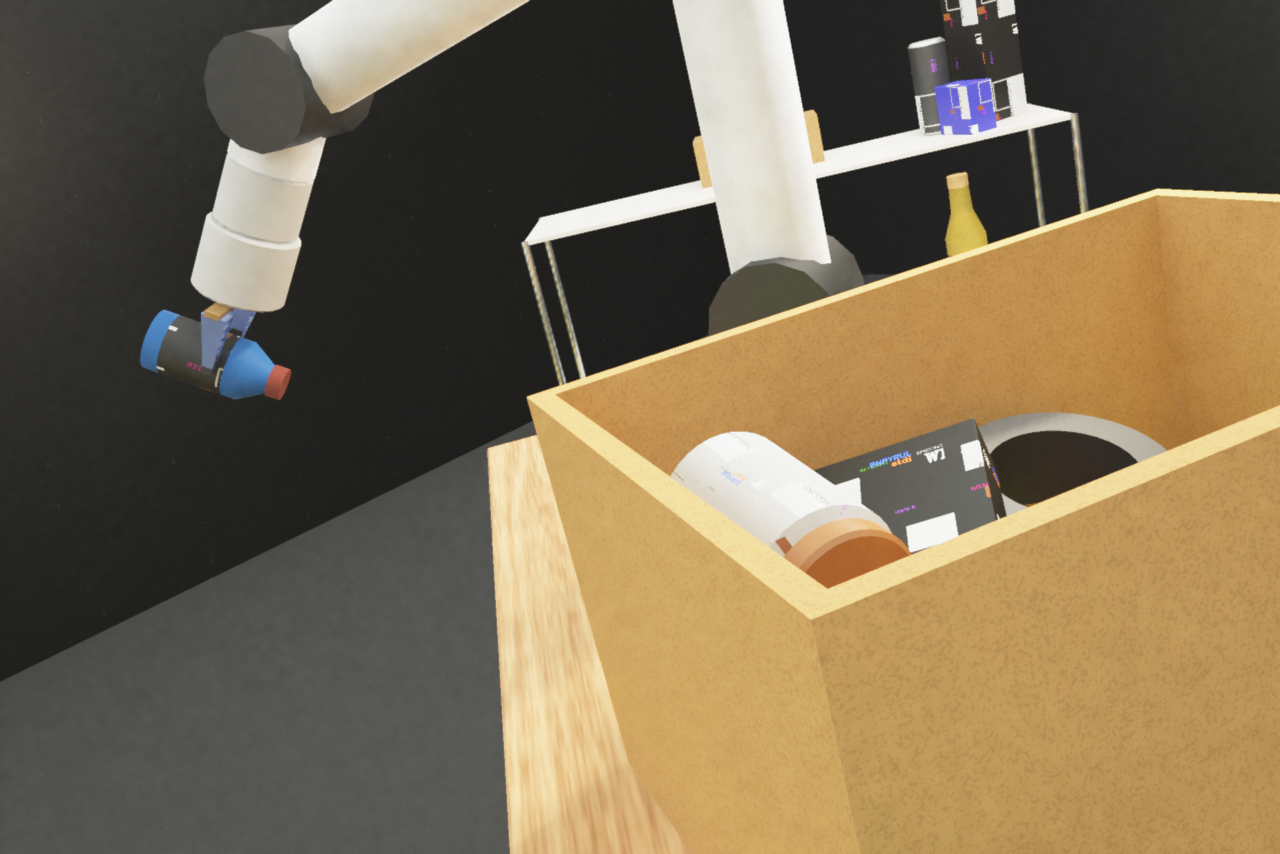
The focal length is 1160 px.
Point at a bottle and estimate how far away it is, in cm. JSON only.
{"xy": [233, 366], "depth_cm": 103.9}
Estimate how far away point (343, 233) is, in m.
3.446
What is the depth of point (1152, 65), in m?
3.685
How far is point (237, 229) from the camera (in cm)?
98.2
